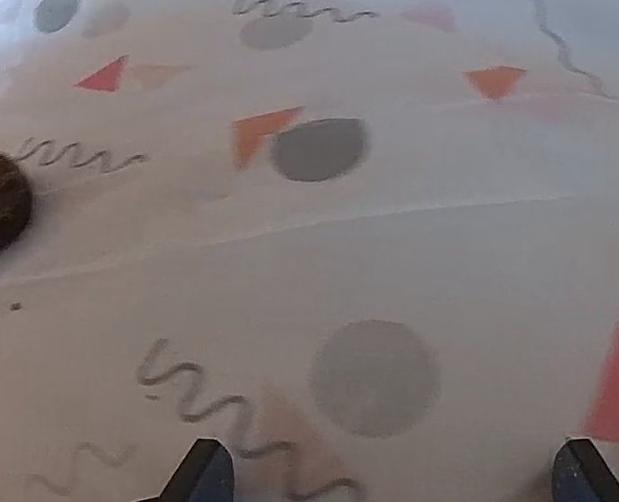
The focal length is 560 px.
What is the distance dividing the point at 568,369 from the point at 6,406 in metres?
0.152

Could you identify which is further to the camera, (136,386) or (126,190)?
(126,190)

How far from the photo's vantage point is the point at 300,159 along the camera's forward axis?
17.6 centimetres

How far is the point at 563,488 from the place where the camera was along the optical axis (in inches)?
3.84

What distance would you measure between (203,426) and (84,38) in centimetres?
21.5

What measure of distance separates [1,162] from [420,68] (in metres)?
0.157

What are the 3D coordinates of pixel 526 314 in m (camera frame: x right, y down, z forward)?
(0.055, 0.016, 0.133)

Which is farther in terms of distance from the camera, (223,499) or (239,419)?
(239,419)

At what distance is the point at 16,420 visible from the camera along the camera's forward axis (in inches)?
5.32

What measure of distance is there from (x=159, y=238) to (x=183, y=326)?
0.033 meters

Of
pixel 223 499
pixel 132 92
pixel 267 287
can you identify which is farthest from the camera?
pixel 132 92

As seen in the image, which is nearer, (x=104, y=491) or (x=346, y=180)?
(x=104, y=491)

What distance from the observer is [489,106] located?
0.178 meters

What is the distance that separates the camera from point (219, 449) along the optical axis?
0.360ft

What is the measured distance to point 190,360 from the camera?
140mm

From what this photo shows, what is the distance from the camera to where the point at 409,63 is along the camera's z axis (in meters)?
0.200

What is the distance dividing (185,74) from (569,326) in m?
0.174

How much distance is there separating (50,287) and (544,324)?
14.4cm

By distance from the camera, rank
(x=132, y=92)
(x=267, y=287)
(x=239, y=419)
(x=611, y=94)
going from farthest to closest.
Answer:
(x=132, y=92) > (x=611, y=94) > (x=267, y=287) > (x=239, y=419)

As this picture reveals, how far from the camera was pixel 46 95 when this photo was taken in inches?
9.03

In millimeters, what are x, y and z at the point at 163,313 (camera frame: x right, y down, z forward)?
(-41, 17, 150)

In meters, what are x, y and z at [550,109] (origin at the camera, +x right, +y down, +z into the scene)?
(0.081, -0.050, 0.174)

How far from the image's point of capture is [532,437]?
4.49 inches
